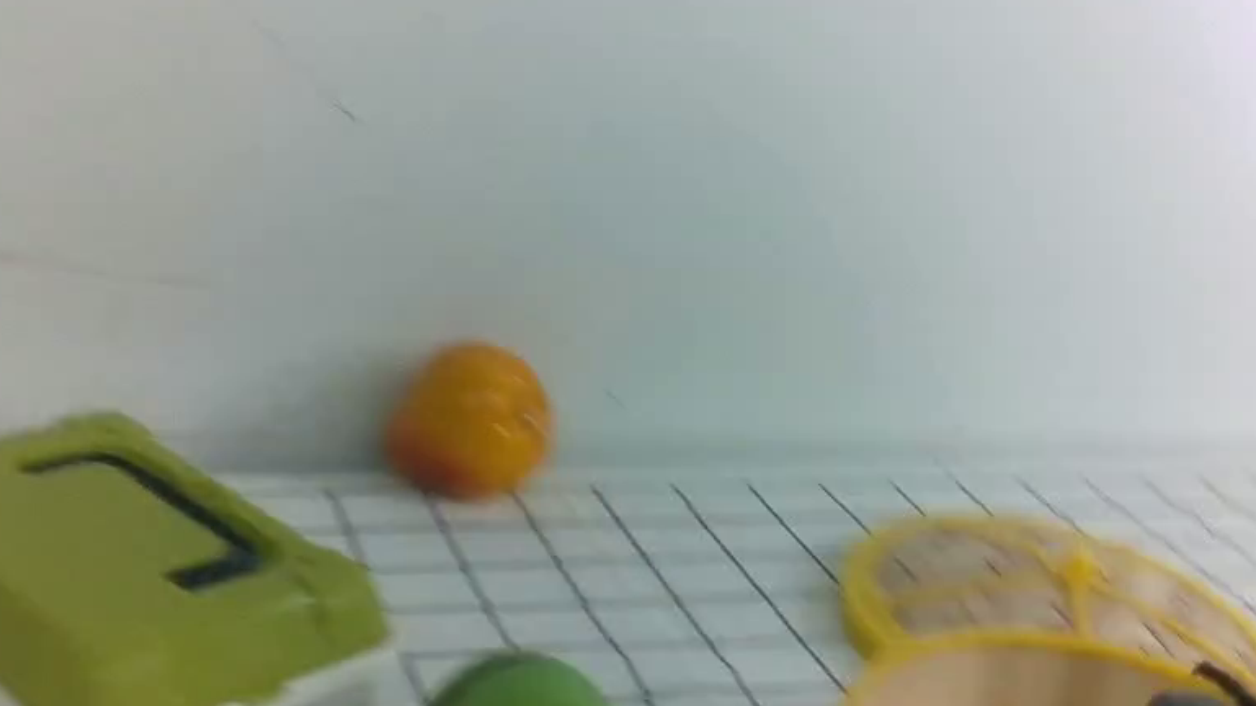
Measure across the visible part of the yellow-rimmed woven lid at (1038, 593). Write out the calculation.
Physical size ≈ 20.6 cm
Endpoints: (843, 578), (1240, 609)
Apparent size = √((1240 − 843)² + (609 − 578)²) = 398 px
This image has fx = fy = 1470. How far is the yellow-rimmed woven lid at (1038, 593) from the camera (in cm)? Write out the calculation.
Distance = focal length × physical size ÷ apparent size = 1470 × 20.6 ÷ 398 = 76.1 cm
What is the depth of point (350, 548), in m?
0.688
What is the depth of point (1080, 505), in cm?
90.5
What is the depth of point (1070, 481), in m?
0.938
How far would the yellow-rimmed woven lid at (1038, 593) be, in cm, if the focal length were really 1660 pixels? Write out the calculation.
Distance = focal length × physical size ÷ apparent size = 1660 × 20.6 ÷ 398 = 85.9 cm
